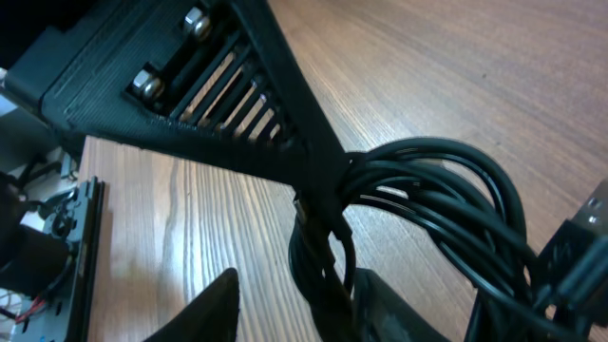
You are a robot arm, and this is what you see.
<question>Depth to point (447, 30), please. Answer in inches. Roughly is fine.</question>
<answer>16 in</answer>
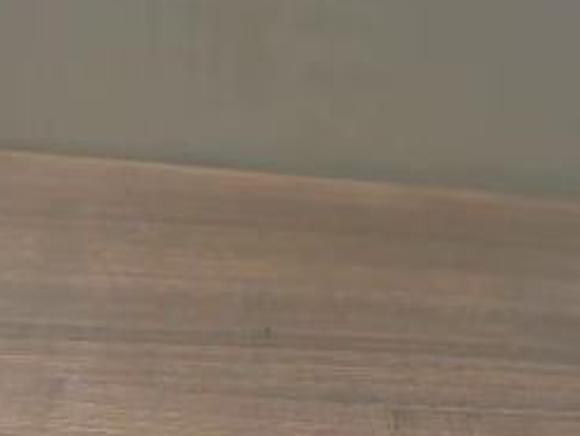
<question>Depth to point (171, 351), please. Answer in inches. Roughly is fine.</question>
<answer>16 in</answer>
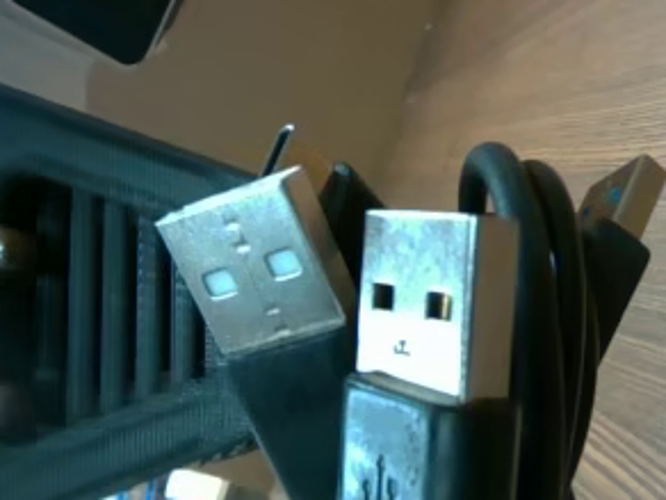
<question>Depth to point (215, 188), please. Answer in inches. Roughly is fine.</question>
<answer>4 in</answer>
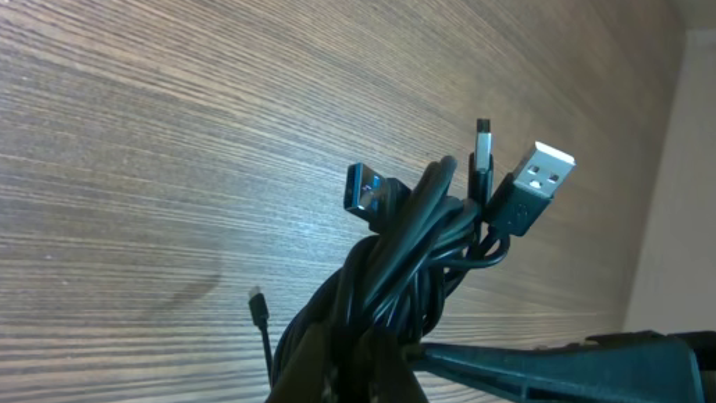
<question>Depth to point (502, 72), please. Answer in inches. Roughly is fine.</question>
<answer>17 in</answer>
